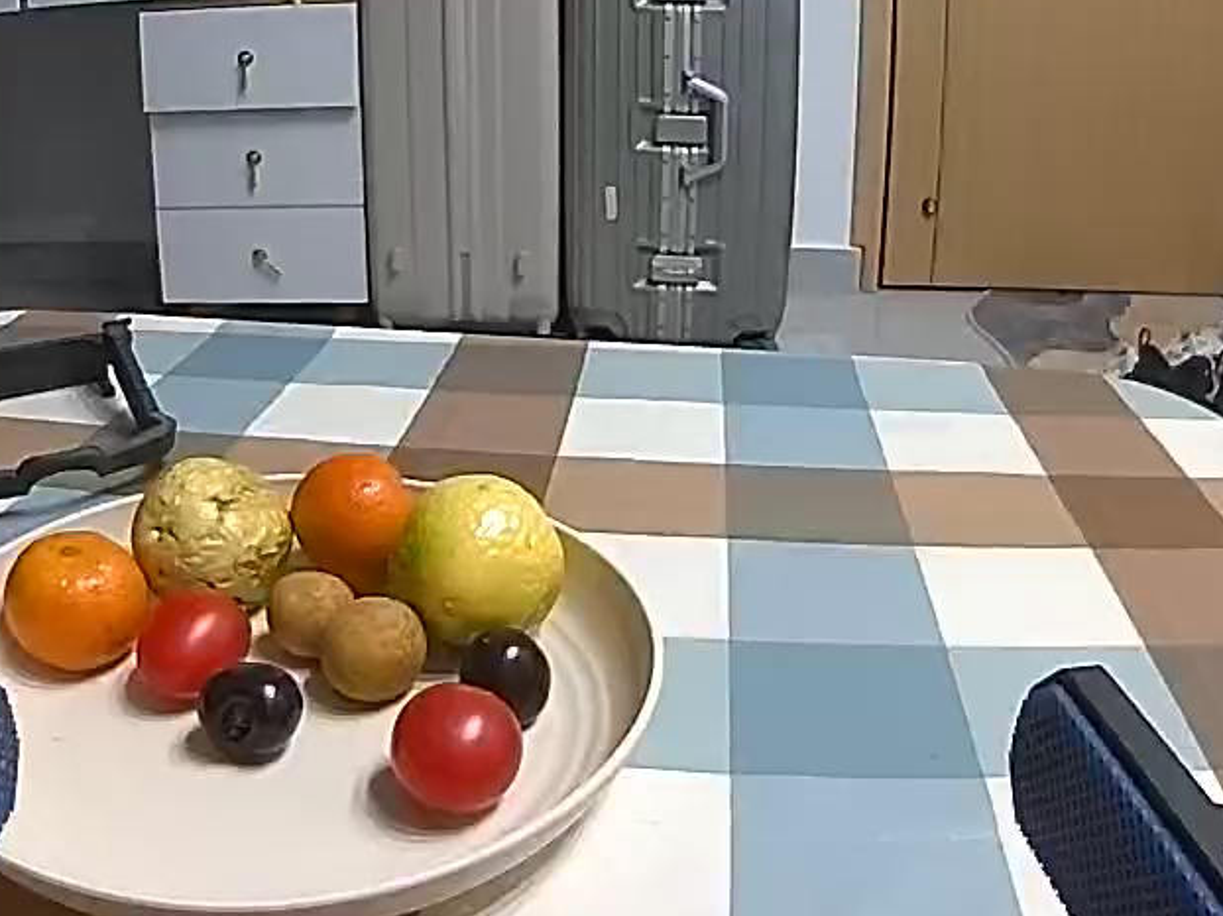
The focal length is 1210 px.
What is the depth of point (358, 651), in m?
0.303
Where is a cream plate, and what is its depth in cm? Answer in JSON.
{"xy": [136, 826], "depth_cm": 26.0}
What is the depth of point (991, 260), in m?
2.374
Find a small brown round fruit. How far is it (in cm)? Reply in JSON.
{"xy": [376, 639], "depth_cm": 30.4}
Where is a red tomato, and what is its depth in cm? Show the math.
Pixel: (453, 738)
Edge pixels: (394, 733), (518, 764)
Size in the image = √((518 − 394)² + (764 − 733)²) = 128 px
Actual size ≈ 2.9 cm
Depth = focal length × actual size / size in the image = 1210 × 2.9 / 128 = 27.4 cm
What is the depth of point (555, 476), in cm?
46.4
